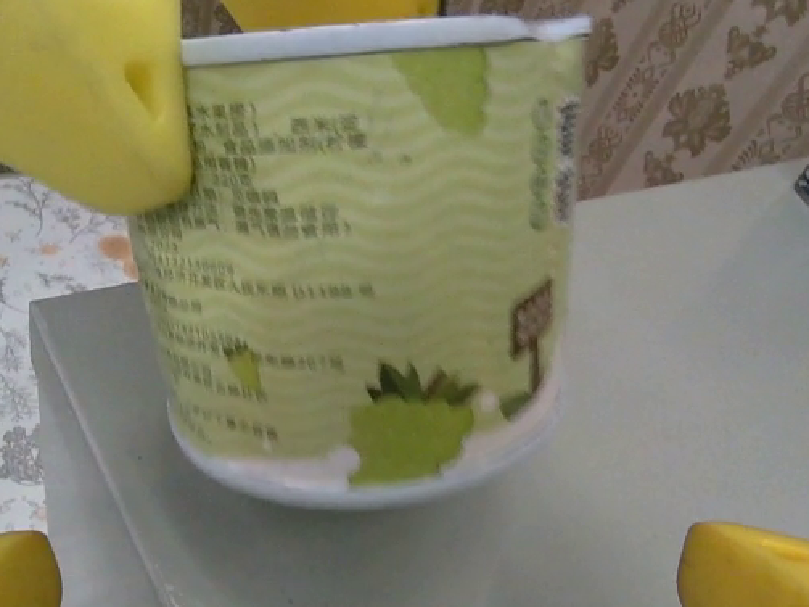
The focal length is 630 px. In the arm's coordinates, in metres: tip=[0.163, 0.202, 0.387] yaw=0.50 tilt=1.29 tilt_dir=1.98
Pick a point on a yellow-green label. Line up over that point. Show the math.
Yellow-green label: at (373, 240)
Where the gripper would land: (369, 557)
Gap right in the image ≈ -0.012 m
Gap up in the image ≈ 0.015 m
Image right, in the arm's axes = (cos(yaw), sin(yaw)) = (cos(0.50), sin(0.50)) = (0.878, 0.479)
Image up, in the arm's axes = (-sin(yaw), cos(yaw)) = (-0.479, 0.878)
Move = gap right · image right + gap up · image up = -0.012 · (0.878, 0.479) + 0.015 · (-0.479, 0.878) = (-0.018, 0.007) m
Target = tip + move = (0.163, 0.202) + (-0.018, 0.007) = (0.145, 0.209) m
Distance to move = √((-0.018)² + 0.007²) = 0.019 m
Lined up to begin with (within 0.02 m)? 0.019 < 0.02, so yes
